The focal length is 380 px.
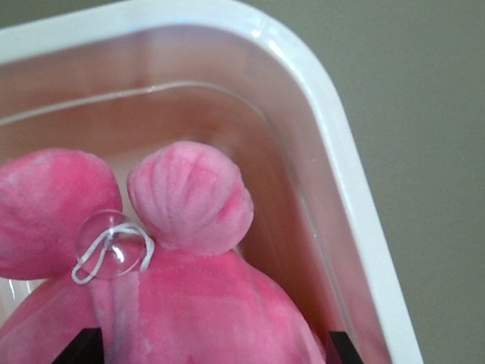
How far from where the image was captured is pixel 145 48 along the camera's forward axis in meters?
0.163

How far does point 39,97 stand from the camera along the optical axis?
0.586 ft

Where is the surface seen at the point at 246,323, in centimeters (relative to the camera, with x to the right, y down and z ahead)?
(0.1, 5.8, 15.4)

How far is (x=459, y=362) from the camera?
0.284 metres

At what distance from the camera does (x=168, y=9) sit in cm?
15.0

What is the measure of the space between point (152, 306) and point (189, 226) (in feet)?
0.124

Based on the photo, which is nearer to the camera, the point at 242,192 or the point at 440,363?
the point at 242,192

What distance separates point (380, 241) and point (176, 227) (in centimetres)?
8.6

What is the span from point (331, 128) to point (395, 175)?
6.87 inches

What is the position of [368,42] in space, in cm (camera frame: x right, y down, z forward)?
(10.1, -11.2, 30.9)

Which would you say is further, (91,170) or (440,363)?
(440,363)

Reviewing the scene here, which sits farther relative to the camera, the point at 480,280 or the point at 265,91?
the point at 480,280

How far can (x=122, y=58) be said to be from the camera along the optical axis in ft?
0.545

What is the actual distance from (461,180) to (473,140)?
0.036 m

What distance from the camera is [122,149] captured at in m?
0.268

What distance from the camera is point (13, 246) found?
6.20 inches

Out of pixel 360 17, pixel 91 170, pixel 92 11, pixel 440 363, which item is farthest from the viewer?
pixel 360 17

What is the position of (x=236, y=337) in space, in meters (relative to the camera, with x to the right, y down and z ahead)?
(-0.003, 0.062, 0.149)

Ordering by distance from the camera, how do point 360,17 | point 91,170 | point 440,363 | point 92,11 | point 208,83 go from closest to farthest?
point 92,11, point 91,170, point 208,83, point 440,363, point 360,17

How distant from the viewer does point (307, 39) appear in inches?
11.99

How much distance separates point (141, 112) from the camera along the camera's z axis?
22.5 centimetres

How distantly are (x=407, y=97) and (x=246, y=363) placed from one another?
9.80 inches

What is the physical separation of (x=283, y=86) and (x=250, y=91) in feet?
0.104
